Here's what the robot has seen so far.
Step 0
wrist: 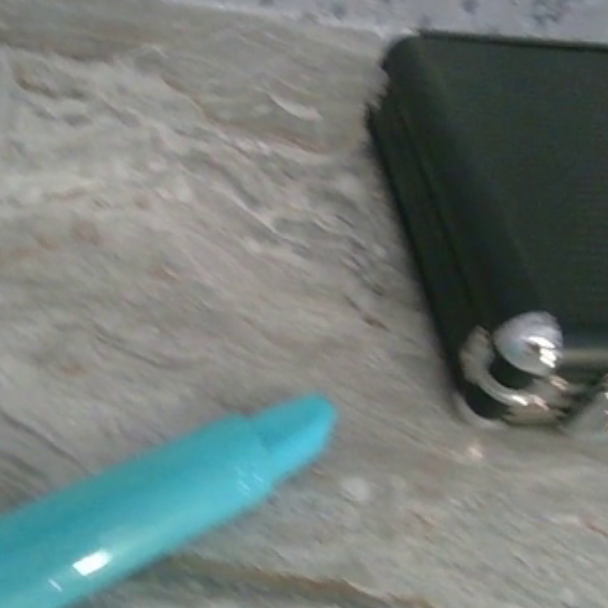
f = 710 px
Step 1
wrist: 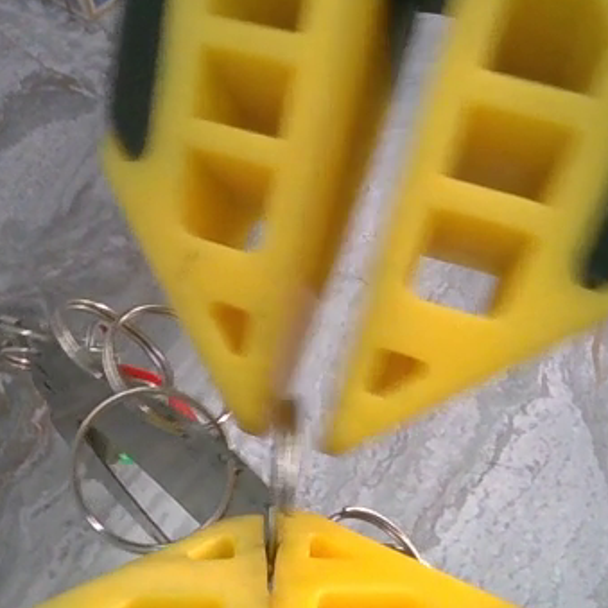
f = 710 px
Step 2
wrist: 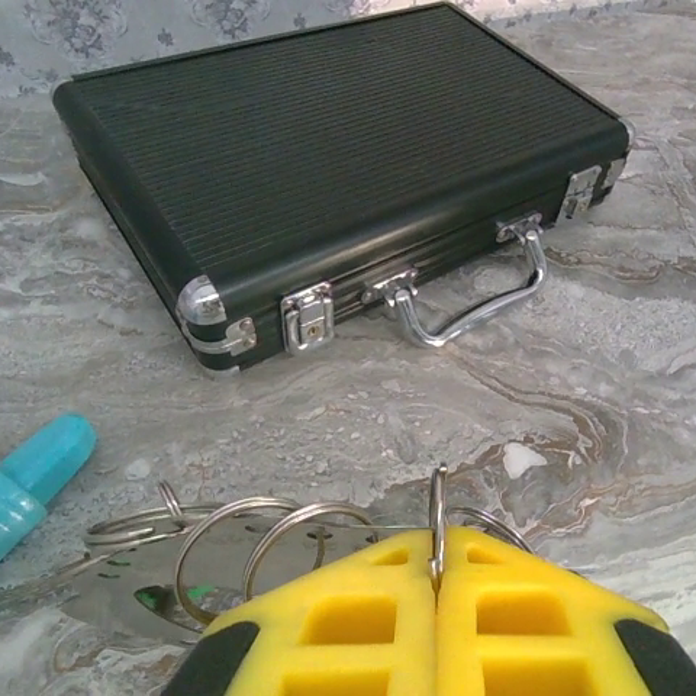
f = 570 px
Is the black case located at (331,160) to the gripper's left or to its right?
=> Left.
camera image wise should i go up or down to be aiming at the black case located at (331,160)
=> Up.
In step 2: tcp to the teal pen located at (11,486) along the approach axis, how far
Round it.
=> 4 inches.
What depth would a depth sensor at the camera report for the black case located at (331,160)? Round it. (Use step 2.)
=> 12 inches.
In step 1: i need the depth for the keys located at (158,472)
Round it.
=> 10 inches.
